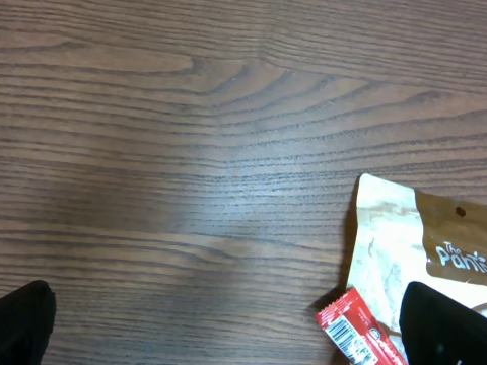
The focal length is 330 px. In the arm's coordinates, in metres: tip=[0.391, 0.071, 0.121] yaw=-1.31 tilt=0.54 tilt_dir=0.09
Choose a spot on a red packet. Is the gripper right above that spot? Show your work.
Red packet: pixel (347, 320)
Going straight down, the gripper lands at: (201, 248)
Error right in the picture ≈ 0.095 m
Error up in the picture ≈ -0.045 m
Picture right, in the arm's axes = (cos(yaw), sin(yaw)) = (cos(-1.31), sin(-1.31)) = (0.258, -0.966)
Picture up, in the arm's axes = (-sin(yaw), cos(yaw)) = (0.966, 0.258)
Move = error right × picture right + error up × picture up = 0.095 × (0.258, -0.966) + (-0.045) × (0.966, 0.258) = (-0.019, -0.103) m
Goal = tip + move = (0.391, 0.071) + (-0.019, -0.103) = (0.372, -0.032) m
Distance to move = √((-0.019)² + (-0.103)²) = 0.105 m
Lined up (within 0.02 m)? 0.105 ≥ 0.02, so no
